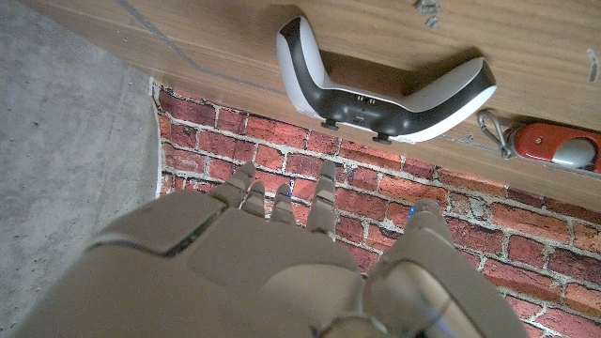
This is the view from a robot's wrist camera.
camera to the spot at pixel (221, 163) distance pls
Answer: 64.2 cm
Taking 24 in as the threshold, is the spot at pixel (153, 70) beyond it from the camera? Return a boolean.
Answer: false
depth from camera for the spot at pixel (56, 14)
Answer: 29.2 cm
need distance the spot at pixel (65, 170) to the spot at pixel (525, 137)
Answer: 67.6 cm
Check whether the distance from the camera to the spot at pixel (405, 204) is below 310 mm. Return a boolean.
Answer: false
